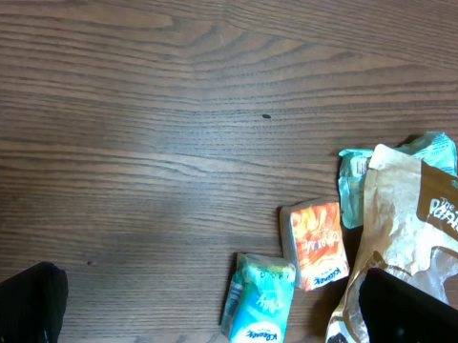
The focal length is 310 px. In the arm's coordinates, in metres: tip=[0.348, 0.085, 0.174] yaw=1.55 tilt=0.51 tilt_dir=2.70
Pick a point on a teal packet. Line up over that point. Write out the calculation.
Teal packet: pixel (261, 287)
Spot straight below the gripper: (162, 211)
Offset right in the picture ≈ 0.081 m
Offset up in the picture ≈ -0.060 m
Picture right, in the arm's axes = (cos(yaw), sin(yaw)) = (cos(1.55), sin(1.55)) = (0.021, 1.000)
Picture up, in the arm's axes = (-sin(yaw), cos(yaw)) = (-1.000, 0.021)
Move = offset right × picture right + offset up × picture up = 0.081 × (0.021, 1.000) + (-0.060) × (-1.000, 0.021) = (0.062, 0.080) m
Target = tip + move = (0.348, 0.085) + (0.062, 0.080) = (0.410, 0.165) m
Length of the move = √(0.062² + 0.080²) = 0.101 m
Lined up to begin with (within 0.02 m)? 0.101 ≥ 0.02, so no
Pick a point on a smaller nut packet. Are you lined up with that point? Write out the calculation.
Smaller nut packet: pixel (310, 228)
Spot straight below the gripper: (162, 211)
Offset right in the picture ≈ 0.130 m
Offset up in the picture ≈ -0.013 m
Picture right, in the arm's axes = (cos(yaw), sin(yaw)) = (cos(1.55), sin(1.55)) = (0.021, 1.000)
Picture up, in the arm's axes = (-sin(yaw), cos(yaw)) = (-1.000, 0.021)
Move = offset right × picture right + offset up × picture up = 0.130 × (0.021, 1.000) + (-0.013) × (-1.000, 0.021) = (0.016, 0.130) m
Target = tip + move = (0.348, 0.085) + (0.016, 0.130) = (0.364, 0.215) m
Length of the move = √(0.016² + 0.130²) = 0.131 m
Lined up (within 0.02 m)? 0.131 ≥ 0.02, so no
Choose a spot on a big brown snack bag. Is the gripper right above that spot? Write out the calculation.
Big brown snack bag: pixel (440, 232)
Spot straight below the gripper: (162, 211)
Offset right in the picture ≈ 0.225 m
Offset up in the picture ≈ -0.012 m
Picture right, in the arm's axes = (cos(yaw), sin(yaw)) = (cos(1.55), sin(1.55)) = (0.021, 1.000)
Picture up, in the arm's axes = (-sin(yaw), cos(yaw)) = (-1.000, 0.021)
Move = offset right × picture right + offset up × picture up = 0.225 × (0.021, 1.000) + (-0.012) × (-1.000, 0.021) = (0.017, 0.225) m
Target = tip + move = (0.348, 0.085) + (0.017, 0.225) = (0.365, 0.310) m
Length of the move = √(0.017² + 0.225²) = 0.226 m
Lined up (within 0.02 m)? 0.226 ≥ 0.02, so no
